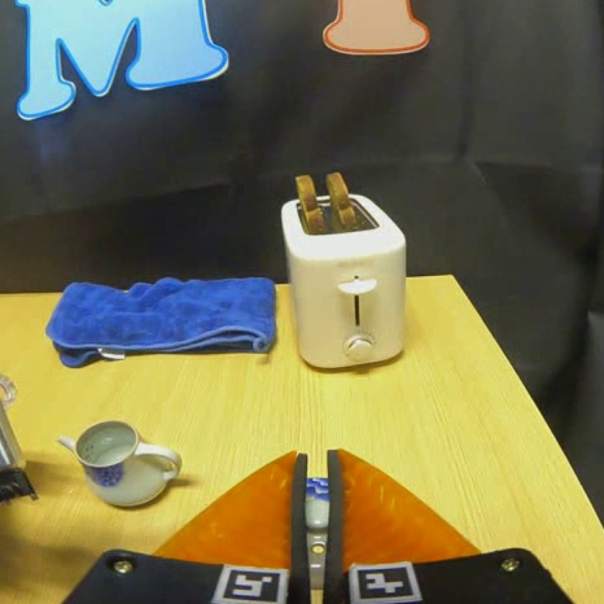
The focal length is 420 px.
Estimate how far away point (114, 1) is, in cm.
43.0
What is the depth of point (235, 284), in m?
0.623
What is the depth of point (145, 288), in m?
0.605
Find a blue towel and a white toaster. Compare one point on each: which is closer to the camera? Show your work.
Blue towel: at (170, 314), depth: about 53.6 cm
White toaster: at (342, 262), depth: about 39.7 cm
Depths: 39.7 < 53.6
Closer to the camera: white toaster
